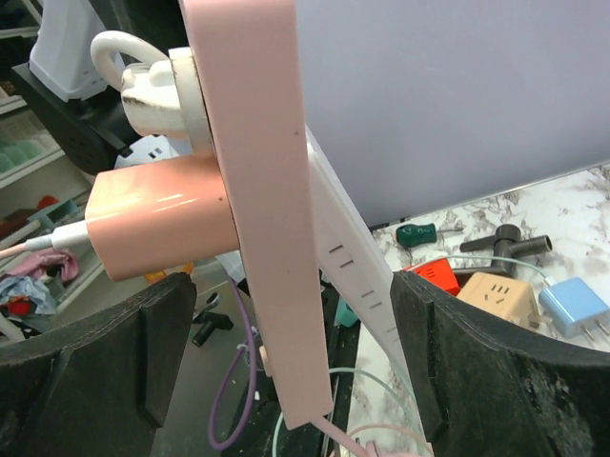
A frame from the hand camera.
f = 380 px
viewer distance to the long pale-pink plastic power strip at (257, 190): 4.6 inches
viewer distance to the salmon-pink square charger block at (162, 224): 4.4 inches
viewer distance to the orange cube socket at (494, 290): 14.3 inches
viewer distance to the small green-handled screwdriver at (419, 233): 22.2 inches
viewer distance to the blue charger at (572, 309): 13.4 inches
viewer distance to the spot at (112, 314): 3.8 inches
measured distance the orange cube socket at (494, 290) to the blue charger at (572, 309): 2.6 inches
